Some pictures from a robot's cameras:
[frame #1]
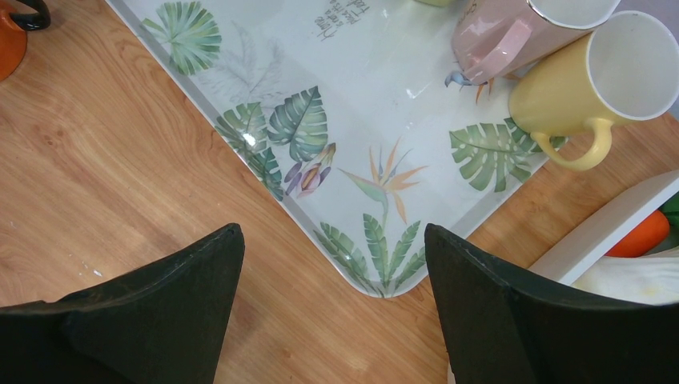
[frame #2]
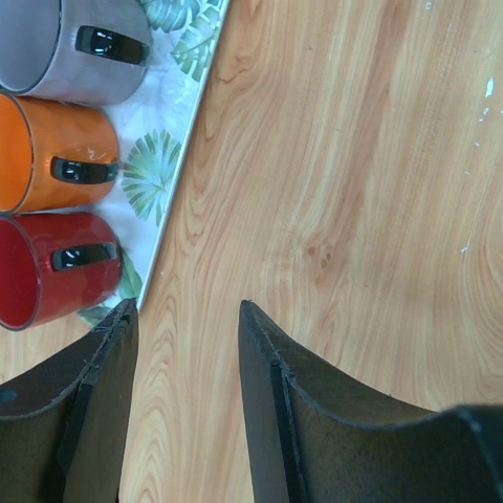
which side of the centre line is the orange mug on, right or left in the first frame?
Left

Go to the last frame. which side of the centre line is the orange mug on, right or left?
Left

